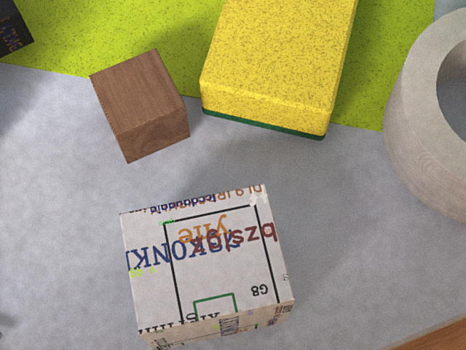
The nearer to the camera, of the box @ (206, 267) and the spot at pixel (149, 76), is the box @ (206, 267).
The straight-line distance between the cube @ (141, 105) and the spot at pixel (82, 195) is 6.5 centimeters.
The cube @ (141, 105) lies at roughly 34.8 centimeters from the camera.
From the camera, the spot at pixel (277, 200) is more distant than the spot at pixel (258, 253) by 7.4 centimeters.
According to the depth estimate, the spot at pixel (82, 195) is 37.2 centimeters from the camera.
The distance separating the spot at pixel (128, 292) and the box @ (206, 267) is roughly 7.5 centimeters.
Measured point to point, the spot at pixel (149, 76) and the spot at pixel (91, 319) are 13.1 centimeters apart.
